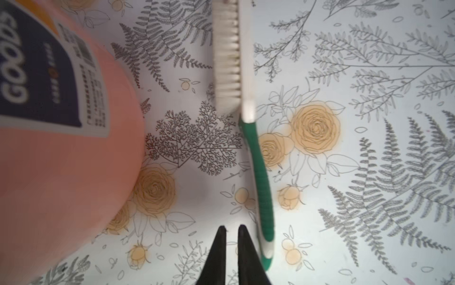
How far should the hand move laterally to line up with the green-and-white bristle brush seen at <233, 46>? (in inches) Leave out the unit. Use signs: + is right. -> 0.1
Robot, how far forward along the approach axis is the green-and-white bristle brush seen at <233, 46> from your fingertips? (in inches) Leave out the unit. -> 3.8
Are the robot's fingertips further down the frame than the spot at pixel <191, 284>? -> no
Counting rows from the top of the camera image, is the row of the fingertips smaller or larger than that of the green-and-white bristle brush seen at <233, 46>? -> larger
